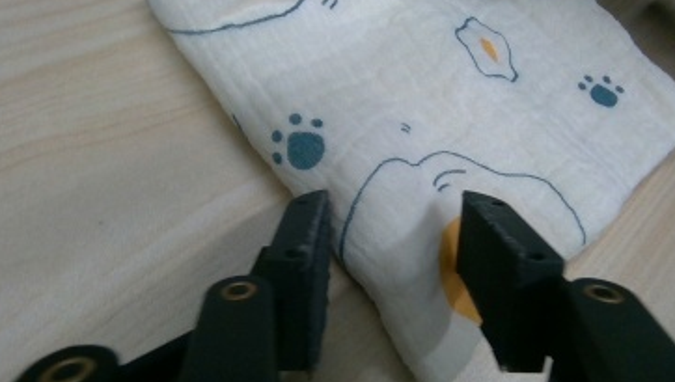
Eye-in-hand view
checking depth order, the cloth located at (431, 95) or the surface at (424, 317) nearer the camera?
Answer: The surface at (424, 317), by the look of it.
So how far is the cloth located at (431, 95) from the surface at (424, 317)? A rough figure will do.
Answer: That's roughly 7 cm.
How far is the surface at (358, 77) away from the surface at (657, 122)? A rough figure will do.
Answer: Somewhere around 12 cm.
